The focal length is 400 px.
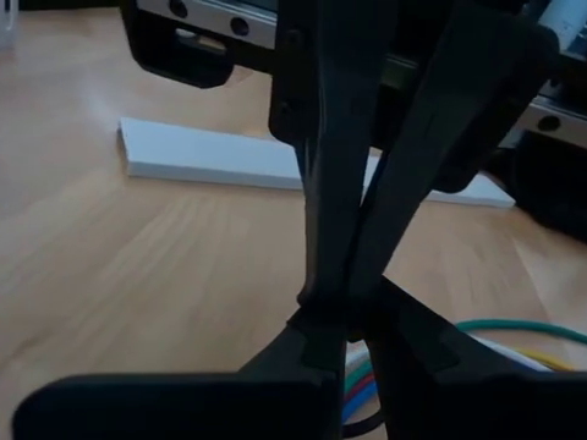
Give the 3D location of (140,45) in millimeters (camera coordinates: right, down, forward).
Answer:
(-51, -58, 137)

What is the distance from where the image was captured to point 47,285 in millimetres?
151

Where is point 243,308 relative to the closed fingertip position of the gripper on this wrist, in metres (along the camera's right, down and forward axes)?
(-0.040, 0.019, 0.068)

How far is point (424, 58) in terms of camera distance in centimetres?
8.0

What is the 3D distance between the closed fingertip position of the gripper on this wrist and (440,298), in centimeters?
14.8

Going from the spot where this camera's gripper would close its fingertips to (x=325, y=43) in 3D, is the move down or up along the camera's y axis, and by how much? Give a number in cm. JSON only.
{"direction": "up", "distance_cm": 5.4}

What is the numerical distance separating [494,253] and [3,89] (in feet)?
1.176

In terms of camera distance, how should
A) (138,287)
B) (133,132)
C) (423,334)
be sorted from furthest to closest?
(133,132) → (138,287) → (423,334)

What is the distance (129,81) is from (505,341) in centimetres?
32.3

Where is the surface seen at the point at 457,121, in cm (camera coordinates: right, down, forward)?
(3.4, -2.0, 7.8)

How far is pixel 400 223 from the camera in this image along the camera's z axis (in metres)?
0.083

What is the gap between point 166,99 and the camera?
315 millimetres

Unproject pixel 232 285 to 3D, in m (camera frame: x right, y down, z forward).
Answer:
(-0.027, 0.030, 0.184)

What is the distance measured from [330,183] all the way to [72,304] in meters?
0.116

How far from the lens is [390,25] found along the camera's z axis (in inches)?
2.92

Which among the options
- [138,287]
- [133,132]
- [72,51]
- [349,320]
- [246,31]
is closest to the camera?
[349,320]

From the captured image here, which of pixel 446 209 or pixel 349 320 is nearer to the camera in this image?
pixel 349 320

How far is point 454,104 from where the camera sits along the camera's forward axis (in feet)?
0.255

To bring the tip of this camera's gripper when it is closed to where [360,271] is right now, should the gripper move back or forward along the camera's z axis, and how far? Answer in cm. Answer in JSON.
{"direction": "back", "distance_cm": 2.2}

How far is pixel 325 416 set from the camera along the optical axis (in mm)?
41

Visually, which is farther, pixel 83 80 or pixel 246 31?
pixel 83 80

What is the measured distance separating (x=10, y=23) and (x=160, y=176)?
16.2 centimetres

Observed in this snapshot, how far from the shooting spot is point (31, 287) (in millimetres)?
148

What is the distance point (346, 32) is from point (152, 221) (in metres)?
0.152

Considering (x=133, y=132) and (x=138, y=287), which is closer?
(x=138, y=287)

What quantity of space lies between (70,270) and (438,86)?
0.149 metres

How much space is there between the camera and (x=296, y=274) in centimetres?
20.7
